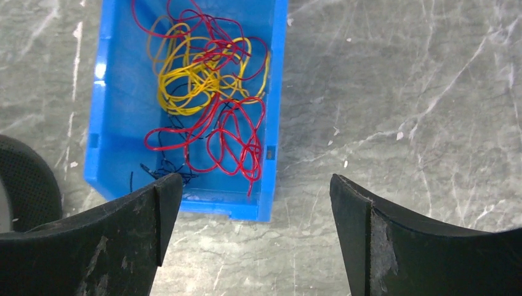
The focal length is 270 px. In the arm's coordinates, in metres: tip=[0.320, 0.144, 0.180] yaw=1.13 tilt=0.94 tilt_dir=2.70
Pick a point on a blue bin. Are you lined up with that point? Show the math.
Blue bin: at (127, 113)
Spot straight below the gripper: (258, 175)
Gap right in the image ≈ -0.121 m
Gap up in the image ≈ 0.055 m
Image right, in the arm's axes = (cos(yaw), sin(yaw)) = (cos(1.13), sin(1.13)) = (0.427, 0.904)
Image up, in the arm's axes = (-sin(yaw), cos(yaw)) = (-0.904, 0.427)
Move = gap right × image right + gap up × image up = -0.121 × (0.427, 0.904) + 0.055 × (-0.904, 0.427) = (-0.101, -0.086) m
New position = tip + move = (0.320, 0.144) + (-0.101, -0.086) = (0.219, 0.058) m
Length of the move = √((-0.101)² + (-0.086)²) = 0.133 m
Lined up (within 0.02 m)? 0.133 ≥ 0.02, so no
